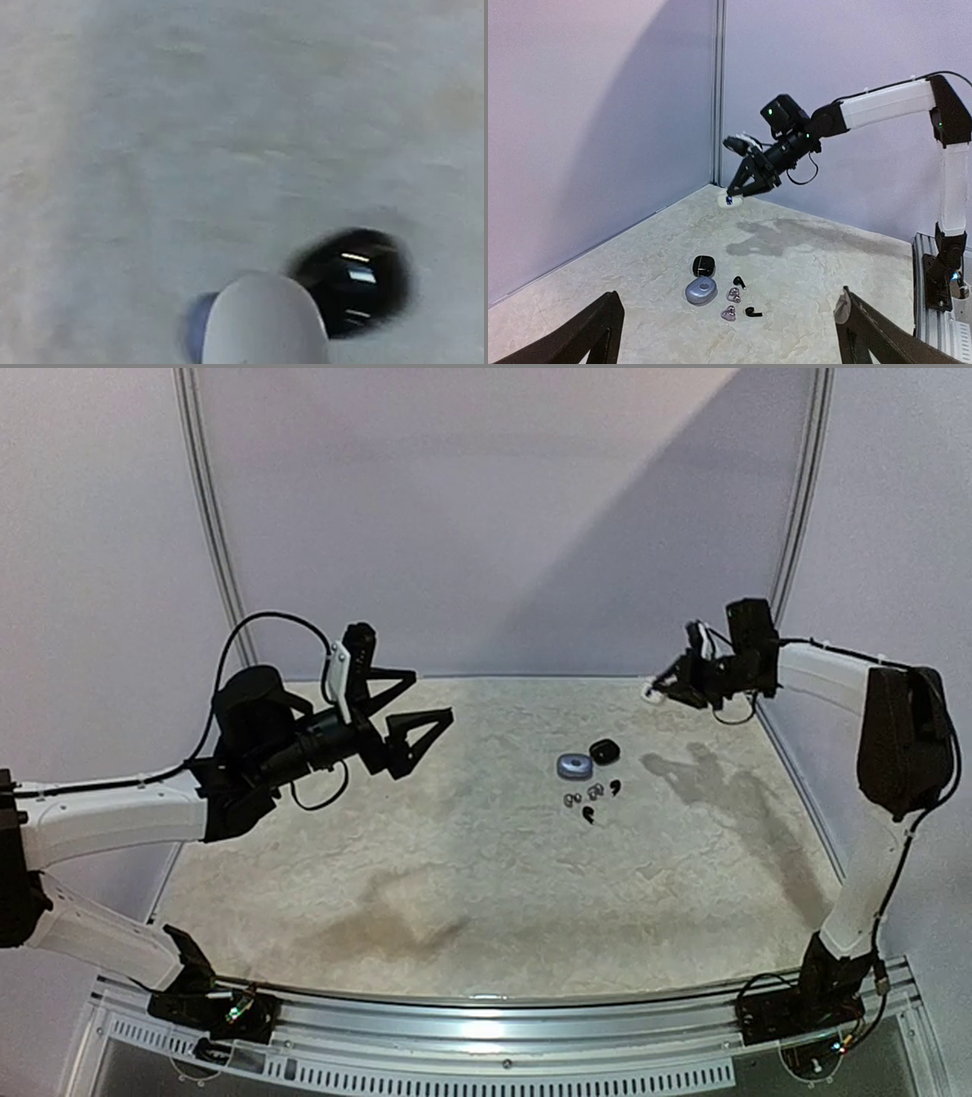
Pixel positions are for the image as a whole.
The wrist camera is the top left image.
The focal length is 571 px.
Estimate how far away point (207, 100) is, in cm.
34.6
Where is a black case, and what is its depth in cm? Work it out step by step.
Position in the image: (353, 277)
Opposite edges: (330, 237), (383, 322)
Size in pixels = sqrt((383 - 330)**2 + (322 - 237)**2) = 100 px
Physical size ~ 4.4 cm
Depth = focal length * physical size / size in pixels = 571 * 4.4 / 100 = 25.1 cm
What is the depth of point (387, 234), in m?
0.253
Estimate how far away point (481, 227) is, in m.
0.226
